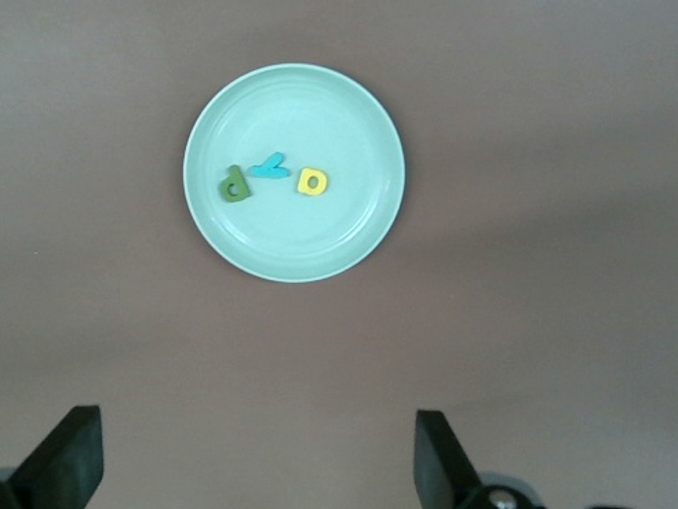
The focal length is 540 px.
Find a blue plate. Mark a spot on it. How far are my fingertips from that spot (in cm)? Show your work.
Where the fingertips would meet: pixel (263, 421), depth ≈ 16.4 cm
Blue plate: pixel (296, 162), depth ≈ 49.7 cm
Ahead = object depth − fingertip depth = 49.7 − 16.4 = 33.3 cm
Right of the fingertips ≈ 1.0 cm
Down from the fingertips ≈ -12.0 cm
Distance = √(ahead² + right² + down²) = √(33.3² + 1.0² + (-12.0)²) = 35.4 cm
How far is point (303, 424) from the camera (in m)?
0.58
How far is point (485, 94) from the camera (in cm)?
48.2
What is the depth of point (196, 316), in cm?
54.5
